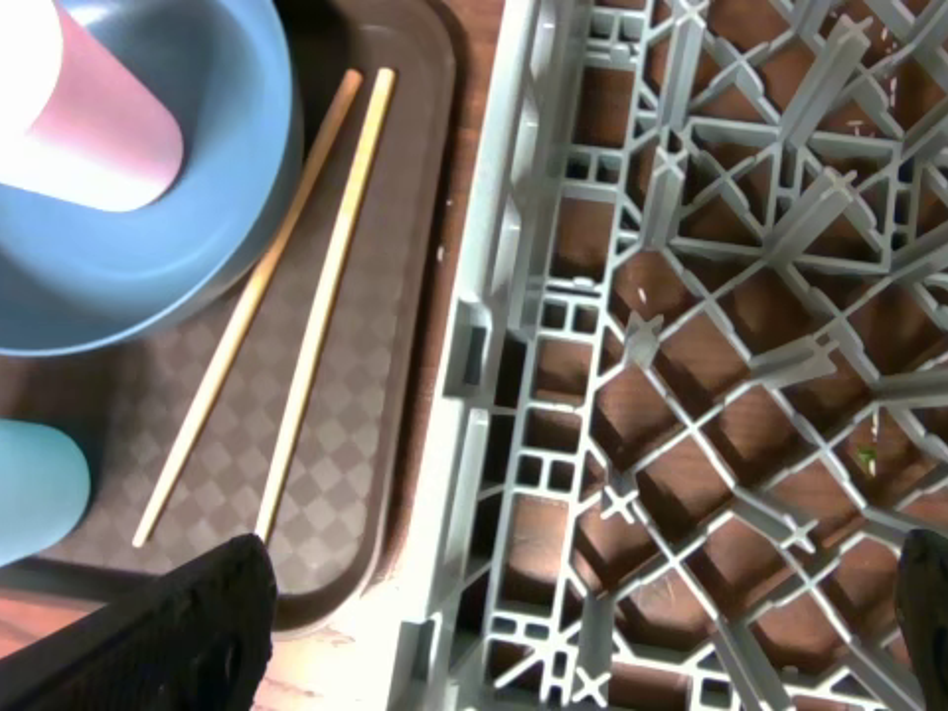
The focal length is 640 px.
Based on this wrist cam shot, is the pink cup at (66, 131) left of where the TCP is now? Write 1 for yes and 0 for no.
1
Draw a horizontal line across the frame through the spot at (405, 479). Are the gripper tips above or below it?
below
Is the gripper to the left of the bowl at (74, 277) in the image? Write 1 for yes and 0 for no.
0
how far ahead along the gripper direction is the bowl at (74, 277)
9 in
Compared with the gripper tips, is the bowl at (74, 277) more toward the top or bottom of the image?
top
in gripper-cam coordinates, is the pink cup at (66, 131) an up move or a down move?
up
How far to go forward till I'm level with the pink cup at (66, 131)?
7 in
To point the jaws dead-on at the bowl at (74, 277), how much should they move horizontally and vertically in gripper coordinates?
9 in left and 1 in down
